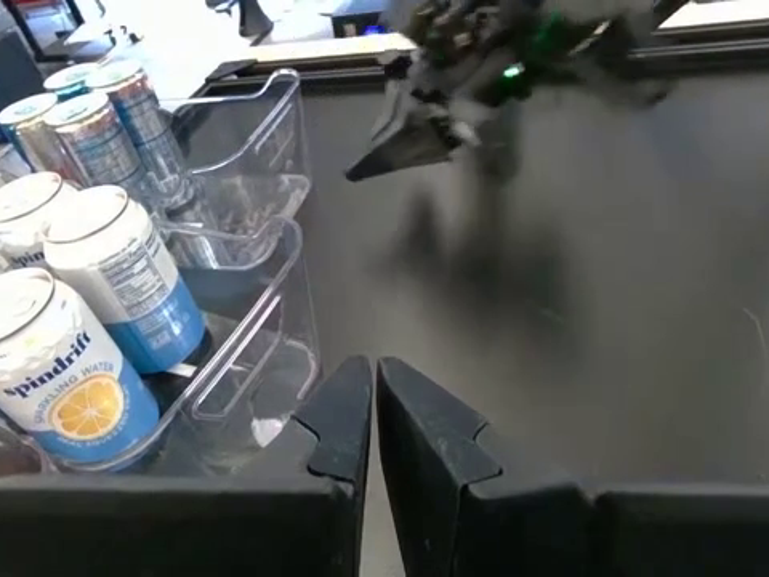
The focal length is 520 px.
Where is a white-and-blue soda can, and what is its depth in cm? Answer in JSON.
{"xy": [108, 257], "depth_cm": 29.9}
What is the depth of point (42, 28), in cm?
369.7
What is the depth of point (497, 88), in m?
0.363
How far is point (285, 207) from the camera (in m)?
0.469
